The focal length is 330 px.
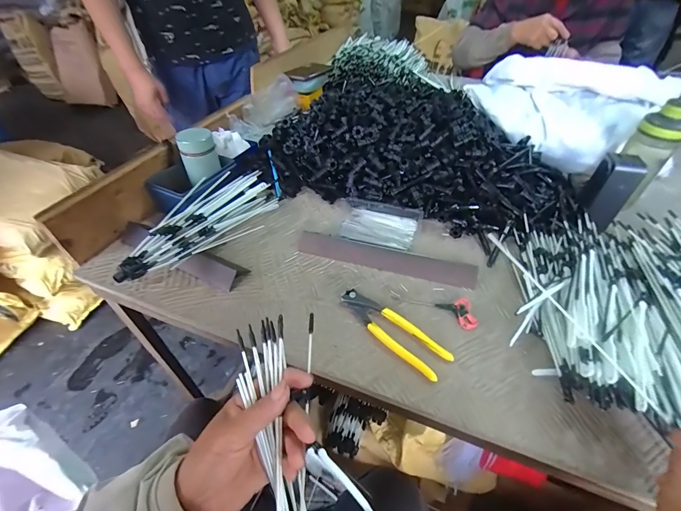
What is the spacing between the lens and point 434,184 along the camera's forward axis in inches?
24.09

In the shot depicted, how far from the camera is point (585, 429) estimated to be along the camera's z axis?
35.7 cm

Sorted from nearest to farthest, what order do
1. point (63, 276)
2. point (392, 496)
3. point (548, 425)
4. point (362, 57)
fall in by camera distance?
point (548, 425)
point (392, 496)
point (362, 57)
point (63, 276)

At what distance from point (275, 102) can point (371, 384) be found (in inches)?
29.94

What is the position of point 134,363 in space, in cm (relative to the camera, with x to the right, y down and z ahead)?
(-82.1, 42.9, 130.3)

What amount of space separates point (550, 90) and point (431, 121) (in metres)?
0.279

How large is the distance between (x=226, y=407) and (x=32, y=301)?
5.450 ft

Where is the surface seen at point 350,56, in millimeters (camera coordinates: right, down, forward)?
(34, -661, 1083)

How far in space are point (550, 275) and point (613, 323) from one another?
116mm

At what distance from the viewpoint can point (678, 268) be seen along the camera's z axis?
0.396 m

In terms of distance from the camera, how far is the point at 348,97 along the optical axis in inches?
28.50

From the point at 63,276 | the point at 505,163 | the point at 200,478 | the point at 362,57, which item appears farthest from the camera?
the point at 63,276

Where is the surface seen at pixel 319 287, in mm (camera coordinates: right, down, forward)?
(-31, 48, 492)

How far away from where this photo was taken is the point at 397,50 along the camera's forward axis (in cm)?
114.5

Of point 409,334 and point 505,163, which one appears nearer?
point 409,334

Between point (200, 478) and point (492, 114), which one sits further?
point (492, 114)

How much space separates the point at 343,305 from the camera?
0.465 metres

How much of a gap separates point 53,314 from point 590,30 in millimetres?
2429

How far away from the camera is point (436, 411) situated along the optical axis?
1.208 feet

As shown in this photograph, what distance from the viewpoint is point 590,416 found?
0.367 m

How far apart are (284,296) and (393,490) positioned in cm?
38.6

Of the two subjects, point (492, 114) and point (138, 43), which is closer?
point (492, 114)

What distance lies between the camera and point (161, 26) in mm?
1008
